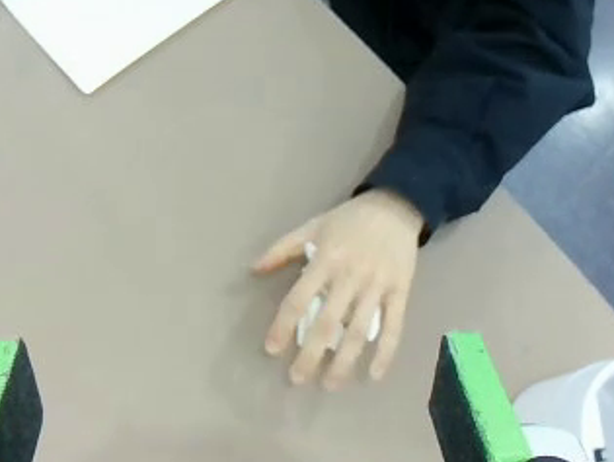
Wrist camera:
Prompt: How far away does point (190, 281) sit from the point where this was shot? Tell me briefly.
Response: Measured from the camera, point (190, 281) is 56.7 centimetres away.

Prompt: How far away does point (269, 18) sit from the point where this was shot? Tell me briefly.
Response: Measured from the camera, point (269, 18) is 66.0 centimetres away.

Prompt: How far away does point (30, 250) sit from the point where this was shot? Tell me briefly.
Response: Measured from the camera, point (30, 250) is 55.2 centimetres away.

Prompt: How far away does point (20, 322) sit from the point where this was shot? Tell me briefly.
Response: Measured from the camera, point (20, 322) is 53.2 centimetres away.

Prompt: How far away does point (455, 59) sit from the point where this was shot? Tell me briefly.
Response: Measured from the camera, point (455, 59) is 59.9 centimetres away.

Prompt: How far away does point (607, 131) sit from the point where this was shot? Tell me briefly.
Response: Measured from the camera, point (607, 131) is 179.0 centimetres away.

